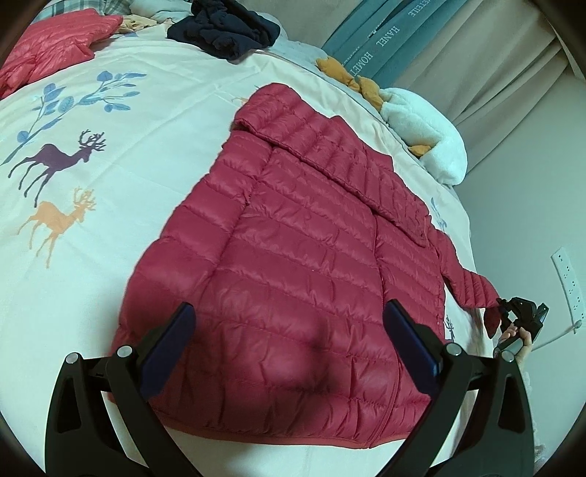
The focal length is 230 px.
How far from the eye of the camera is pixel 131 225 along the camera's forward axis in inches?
5.66

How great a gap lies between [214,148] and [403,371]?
0.306m

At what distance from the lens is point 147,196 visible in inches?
6.47

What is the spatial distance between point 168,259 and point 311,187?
0.180 m

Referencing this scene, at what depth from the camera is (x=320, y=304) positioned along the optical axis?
17.1cm

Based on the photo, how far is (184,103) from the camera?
0.857 feet

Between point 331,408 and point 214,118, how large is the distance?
1.170 feet

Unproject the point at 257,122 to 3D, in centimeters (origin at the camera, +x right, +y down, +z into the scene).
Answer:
(-4.5, -15.1, 26.4)

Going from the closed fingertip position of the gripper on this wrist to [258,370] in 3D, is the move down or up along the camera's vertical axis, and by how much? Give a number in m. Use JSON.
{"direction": "down", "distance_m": 0.045}

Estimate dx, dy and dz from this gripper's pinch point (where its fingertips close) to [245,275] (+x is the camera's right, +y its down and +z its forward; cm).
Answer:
(-3.2, -0.9, 2.4)

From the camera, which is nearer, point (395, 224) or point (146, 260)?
point (146, 260)

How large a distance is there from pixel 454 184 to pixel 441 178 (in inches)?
3.37

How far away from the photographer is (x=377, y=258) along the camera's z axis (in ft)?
0.888

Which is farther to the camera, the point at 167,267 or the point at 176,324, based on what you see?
the point at 167,267

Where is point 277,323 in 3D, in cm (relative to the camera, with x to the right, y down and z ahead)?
(-0.9, 5.7, 14.1)

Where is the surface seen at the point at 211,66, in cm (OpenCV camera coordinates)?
(-18.2, -38.9, 37.8)

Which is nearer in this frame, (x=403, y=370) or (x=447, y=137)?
(x=403, y=370)

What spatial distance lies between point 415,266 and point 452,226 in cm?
56.8

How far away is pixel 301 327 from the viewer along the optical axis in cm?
14.7

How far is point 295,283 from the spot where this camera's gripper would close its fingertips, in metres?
0.040

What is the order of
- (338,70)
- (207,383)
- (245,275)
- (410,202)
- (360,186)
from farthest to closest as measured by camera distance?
(338,70)
(410,202)
(360,186)
(245,275)
(207,383)

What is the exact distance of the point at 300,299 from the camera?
16.5 centimetres

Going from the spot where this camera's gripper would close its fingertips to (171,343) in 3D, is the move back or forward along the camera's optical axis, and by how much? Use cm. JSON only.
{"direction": "back", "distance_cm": 5.4}

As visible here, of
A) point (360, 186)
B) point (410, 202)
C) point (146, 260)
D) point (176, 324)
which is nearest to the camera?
point (176, 324)

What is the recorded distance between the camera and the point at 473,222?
1.083 meters

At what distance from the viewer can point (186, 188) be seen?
0.192m

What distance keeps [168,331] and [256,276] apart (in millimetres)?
86
